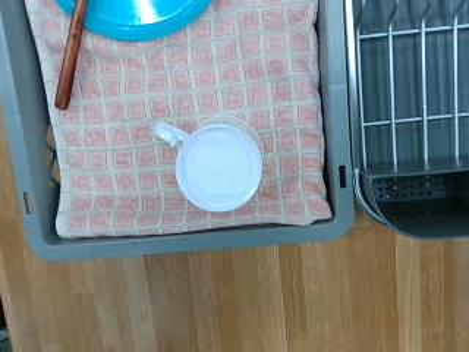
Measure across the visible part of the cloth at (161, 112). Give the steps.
Physical size ≈ 24.8 cm
Opposite edges: (51, 120), (319, 103)
Apparent size = √((319 - 51)² + (120 - 103)²) = 269 px
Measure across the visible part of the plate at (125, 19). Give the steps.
Physical size ≈ 9.3 cm
Opposite edges: (85, 20), (191, 20)
Apparent size = 191 - 85 = 106 px
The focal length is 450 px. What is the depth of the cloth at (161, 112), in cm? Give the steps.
Depth = focal length · physical size / apparent size = 450 · 24.8 / 269 = 41.5 cm
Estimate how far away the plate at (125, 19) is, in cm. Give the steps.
Depth = focal length · physical size / apparent size = 450 · 9.3 / 106 = 39.5 cm
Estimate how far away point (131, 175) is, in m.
0.424
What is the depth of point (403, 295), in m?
0.533
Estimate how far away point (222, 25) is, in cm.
39.5
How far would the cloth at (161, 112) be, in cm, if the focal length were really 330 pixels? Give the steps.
Depth = focal length · physical size / apparent size = 330 · 24.8 / 269 = 30.4 cm
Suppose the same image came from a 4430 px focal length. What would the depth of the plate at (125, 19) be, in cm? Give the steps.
Depth = focal length · physical size / apparent size = 4430 · 9.3 / 106 = 388.7 cm
